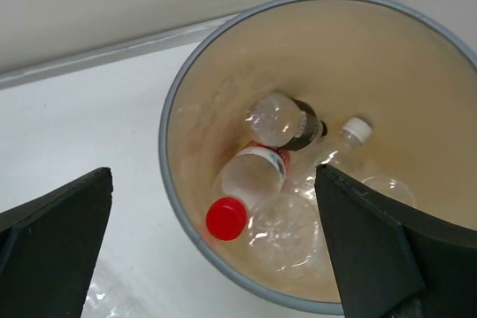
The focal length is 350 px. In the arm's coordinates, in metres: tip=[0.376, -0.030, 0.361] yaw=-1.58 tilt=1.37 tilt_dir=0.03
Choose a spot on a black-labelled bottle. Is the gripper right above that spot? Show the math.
Black-labelled bottle: pixel (281, 121)
Spot straight below the gripper: (265, 267)
Offset right in the picture: about 0.034 m
Offset up in the picture: about 0.127 m
Picture right, in the arm's axes = (cos(yaw), sin(yaw)) = (cos(-1.58), sin(-1.58)) = (-0.009, -1.000)
Picture up, in the arm's axes = (-sin(yaw), cos(yaw)) = (1.000, -0.009)
Move = offset right * picture right + offset up * picture up = 0.034 * (-0.009, -1.000) + 0.127 * (1.000, -0.009) = (0.127, -0.035) m
Goal = tip + move = (0.376, -0.030) + (0.127, -0.035) = (0.503, -0.065) m
Length of the move = sqrt(0.127^2 + (-0.035)^2) = 0.132 m
Lined up (within 0.02 m)? 0.132 >= 0.02, so no
